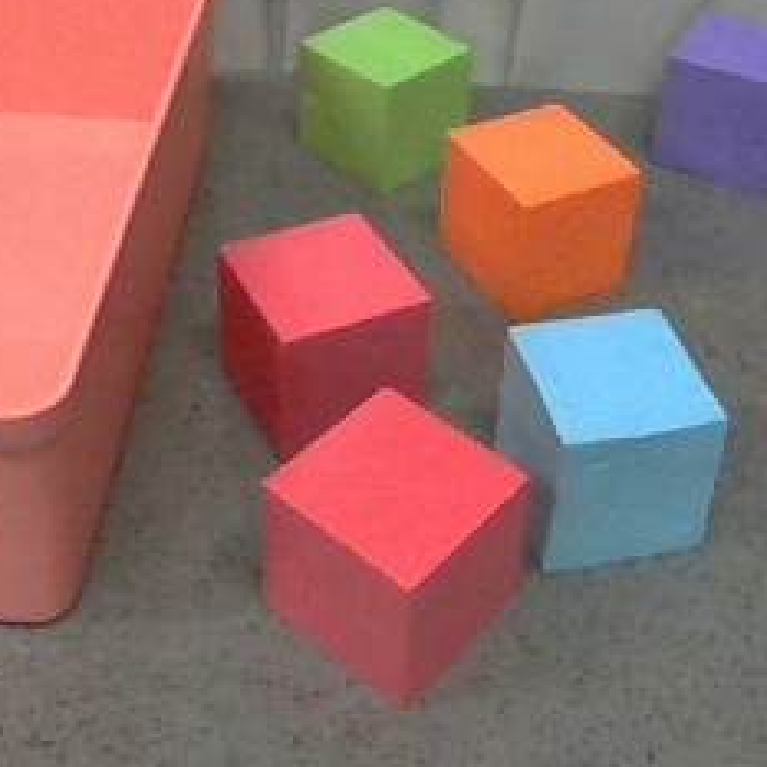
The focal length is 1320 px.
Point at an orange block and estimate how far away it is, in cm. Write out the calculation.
Location: (541, 202)
Edge pixels: (442, 212), (633, 212)
Apparent size = 633 - 442 = 191 px
True size ≈ 8.4 cm
Distance from the camera = focal length × true size / apparent size = 1320 × 8.4 / 191 = 58.1 cm
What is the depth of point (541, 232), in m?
0.541
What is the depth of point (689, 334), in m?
0.562
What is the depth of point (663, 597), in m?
0.445
